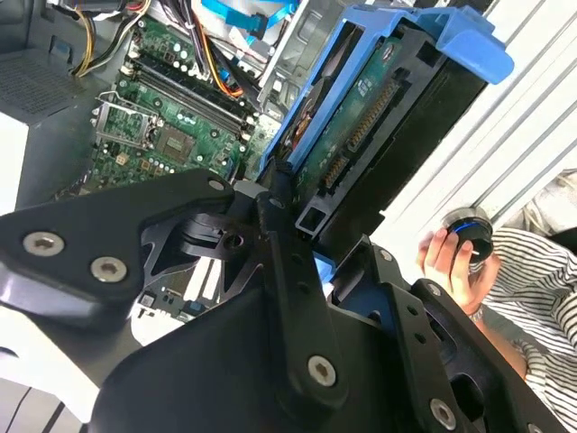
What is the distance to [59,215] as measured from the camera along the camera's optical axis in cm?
7.1

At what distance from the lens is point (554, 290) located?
754mm

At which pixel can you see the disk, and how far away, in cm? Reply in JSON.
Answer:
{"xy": [380, 107], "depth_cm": 11.1}

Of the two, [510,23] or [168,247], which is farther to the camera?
[510,23]

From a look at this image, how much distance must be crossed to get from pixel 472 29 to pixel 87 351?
0.114 m

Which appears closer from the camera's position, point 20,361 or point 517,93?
point 20,361

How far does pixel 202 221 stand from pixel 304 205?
3.8cm

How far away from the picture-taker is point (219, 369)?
0.062 m

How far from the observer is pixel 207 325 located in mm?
69

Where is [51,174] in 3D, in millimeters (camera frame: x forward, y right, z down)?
(389, -258, -44)

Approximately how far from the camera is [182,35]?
1.270 ft

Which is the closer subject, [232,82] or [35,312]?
[35,312]

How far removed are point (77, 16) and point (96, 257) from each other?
0.437m

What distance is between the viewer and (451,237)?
0.485 metres

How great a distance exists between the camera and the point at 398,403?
0.229ft

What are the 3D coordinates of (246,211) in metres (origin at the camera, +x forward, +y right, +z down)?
(0.118, -0.013, -0.001)

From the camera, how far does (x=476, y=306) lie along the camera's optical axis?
53.2 cm

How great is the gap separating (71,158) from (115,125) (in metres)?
0.065
